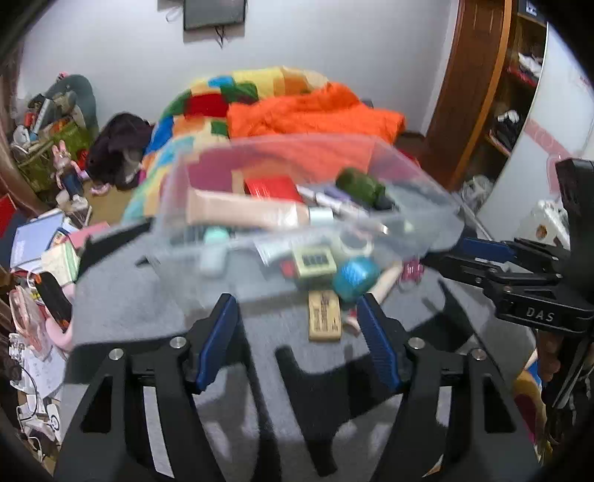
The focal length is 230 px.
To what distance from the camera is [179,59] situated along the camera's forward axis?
3.357ft

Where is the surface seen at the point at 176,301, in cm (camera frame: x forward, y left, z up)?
(14.8, 9.0, -4.6)

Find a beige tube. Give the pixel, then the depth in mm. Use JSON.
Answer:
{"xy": [245, 211], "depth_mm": 214}

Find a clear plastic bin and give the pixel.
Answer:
(178, 193)

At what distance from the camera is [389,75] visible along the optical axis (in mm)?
1511

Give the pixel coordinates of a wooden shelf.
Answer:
[501,111]

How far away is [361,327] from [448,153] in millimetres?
2408

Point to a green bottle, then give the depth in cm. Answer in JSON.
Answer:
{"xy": [360, 185], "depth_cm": 25.4}

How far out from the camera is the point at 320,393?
0.13m

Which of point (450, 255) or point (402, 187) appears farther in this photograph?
point (402, 187)

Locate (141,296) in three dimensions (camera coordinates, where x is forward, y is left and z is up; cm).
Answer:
(16.1, 13.6, -5.0)

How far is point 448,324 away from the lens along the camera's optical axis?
0.17 metres

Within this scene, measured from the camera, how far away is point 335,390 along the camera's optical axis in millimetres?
131

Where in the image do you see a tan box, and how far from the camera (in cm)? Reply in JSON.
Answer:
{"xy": [324, 315], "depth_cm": 16.5}

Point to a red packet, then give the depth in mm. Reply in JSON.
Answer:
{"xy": [275, 187], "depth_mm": 250}

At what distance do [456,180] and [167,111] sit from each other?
5.424 feet

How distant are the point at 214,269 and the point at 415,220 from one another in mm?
156

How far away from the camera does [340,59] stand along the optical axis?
134.6 centimetres

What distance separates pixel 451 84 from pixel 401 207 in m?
2.32

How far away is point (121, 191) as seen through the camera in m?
0.67

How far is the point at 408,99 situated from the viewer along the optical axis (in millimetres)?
1747

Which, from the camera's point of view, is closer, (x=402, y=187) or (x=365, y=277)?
(x=365, y=277)

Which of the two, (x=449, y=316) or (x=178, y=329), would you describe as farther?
(x=449, y=316)
